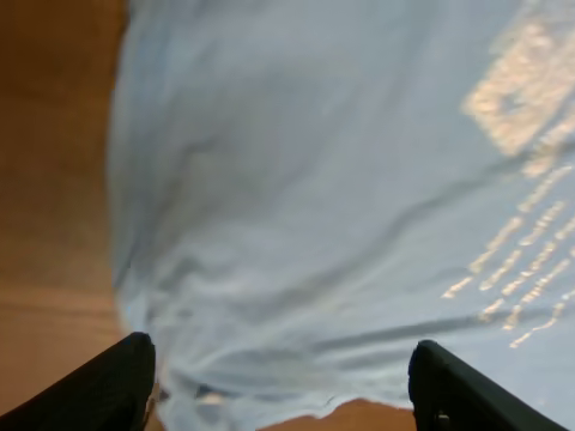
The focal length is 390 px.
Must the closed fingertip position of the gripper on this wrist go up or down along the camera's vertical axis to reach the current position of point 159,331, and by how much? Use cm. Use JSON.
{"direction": "down", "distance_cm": 3.6}

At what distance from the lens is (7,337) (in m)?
0.21

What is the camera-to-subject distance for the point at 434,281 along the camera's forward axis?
256 mm

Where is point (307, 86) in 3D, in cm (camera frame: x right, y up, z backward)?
(0.9, 6.2, -18.6)

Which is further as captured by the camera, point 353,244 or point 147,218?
point 353,244

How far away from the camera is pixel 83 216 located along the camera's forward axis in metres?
0.19

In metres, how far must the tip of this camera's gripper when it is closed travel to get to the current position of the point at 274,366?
0.18

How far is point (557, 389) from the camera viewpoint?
0.34 meters

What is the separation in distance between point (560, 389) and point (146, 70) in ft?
1.34

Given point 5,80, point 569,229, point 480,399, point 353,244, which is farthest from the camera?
point 569,229

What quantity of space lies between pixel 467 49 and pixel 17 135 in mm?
216

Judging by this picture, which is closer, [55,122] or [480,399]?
[480,399]

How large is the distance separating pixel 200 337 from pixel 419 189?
159 millimetres

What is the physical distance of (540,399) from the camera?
341mm

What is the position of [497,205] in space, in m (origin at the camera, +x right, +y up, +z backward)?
(0.129, 0.006, -0.239)

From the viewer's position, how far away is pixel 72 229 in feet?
0.64

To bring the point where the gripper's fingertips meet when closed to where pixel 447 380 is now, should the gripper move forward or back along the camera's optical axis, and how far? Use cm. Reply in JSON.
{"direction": "back", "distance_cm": 2.0}

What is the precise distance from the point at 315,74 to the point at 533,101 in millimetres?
125

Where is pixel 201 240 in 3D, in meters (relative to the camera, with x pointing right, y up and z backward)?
(-0.047, -0.013, -0.212)

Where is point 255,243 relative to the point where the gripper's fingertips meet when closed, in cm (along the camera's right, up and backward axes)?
(-1.6, 1.8, -12.4)

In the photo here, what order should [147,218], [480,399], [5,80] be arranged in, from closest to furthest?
[480,399]
[5,80]
[147,218]

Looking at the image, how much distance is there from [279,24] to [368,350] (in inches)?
8.44

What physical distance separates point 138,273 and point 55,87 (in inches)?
3.96

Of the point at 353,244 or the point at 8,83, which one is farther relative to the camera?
the point at 353,244

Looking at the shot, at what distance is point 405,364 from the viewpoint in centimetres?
28.7

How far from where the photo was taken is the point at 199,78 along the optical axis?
0.577ft

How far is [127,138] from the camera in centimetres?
18.1
